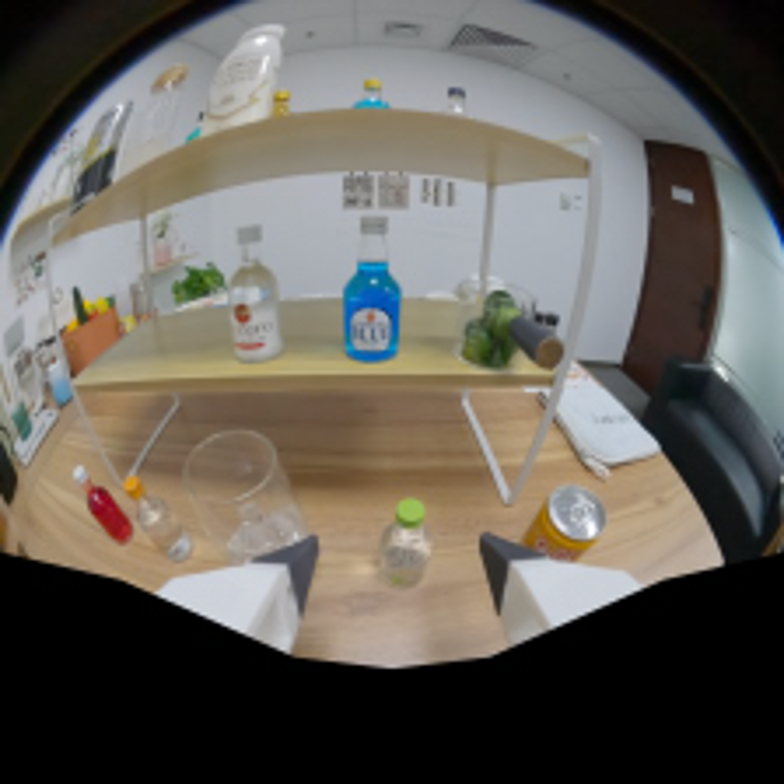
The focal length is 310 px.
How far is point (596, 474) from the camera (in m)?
0.32
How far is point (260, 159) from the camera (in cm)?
16.5
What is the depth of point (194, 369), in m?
0.20
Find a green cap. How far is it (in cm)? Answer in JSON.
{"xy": [411, 512], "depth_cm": 17.8}
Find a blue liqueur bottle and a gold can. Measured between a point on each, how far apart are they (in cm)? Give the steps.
Blue liqueur bottle: pixel (372, 299), depth ≈ 18.9 cm
Gold can: pixel (568, 519), depth ≈ 17.1 cm
Difference in the image plane ≈ 19.8 cm
Depth difference = 18.9 - 17.1 = 1.8 cm
Total distance = sqrt(difference in the image plane^2 + depth difference^2) = sqrt(19.8^2 + 1.8^2) = 19.9 cm
